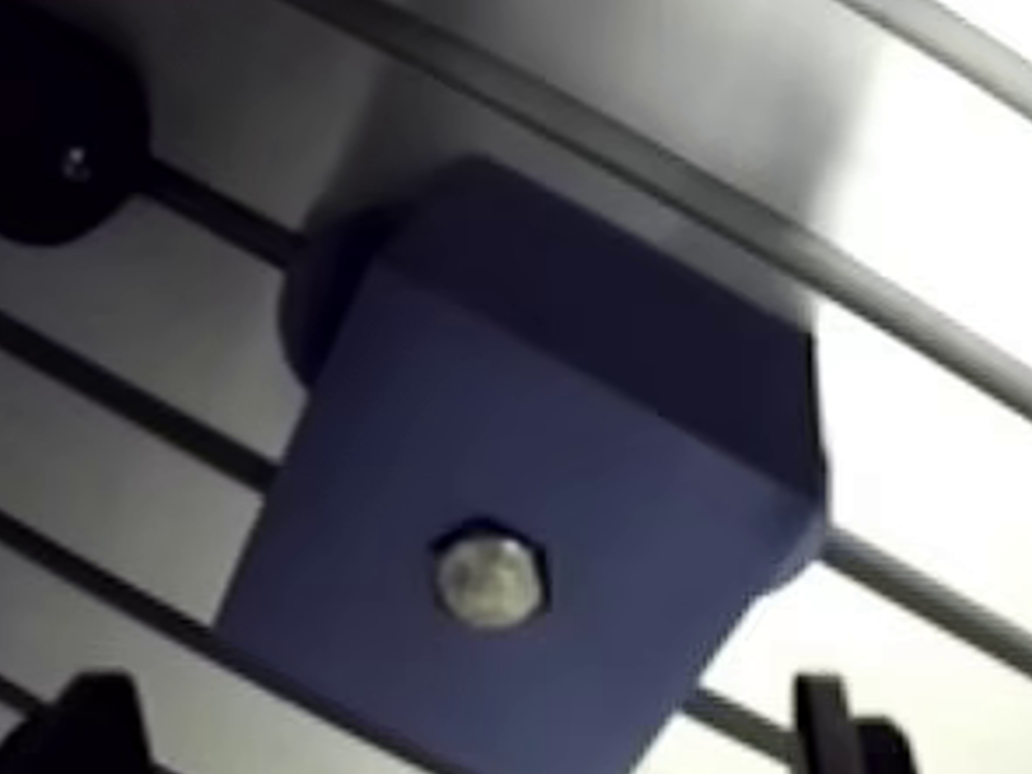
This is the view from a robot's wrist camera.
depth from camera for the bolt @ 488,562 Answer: Approx. 202 mm.
